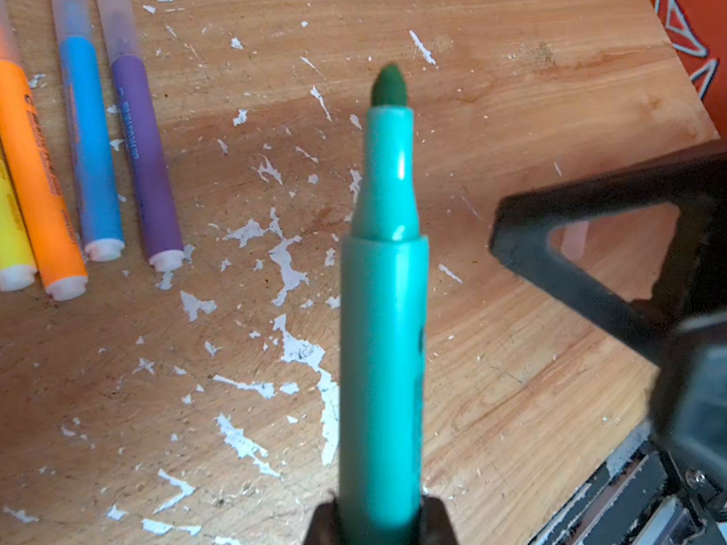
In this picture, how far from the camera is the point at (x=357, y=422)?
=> 0.076 m.
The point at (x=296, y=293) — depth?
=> 0.257 m.
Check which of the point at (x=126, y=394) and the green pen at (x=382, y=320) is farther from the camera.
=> The point at (x=126, y=394).
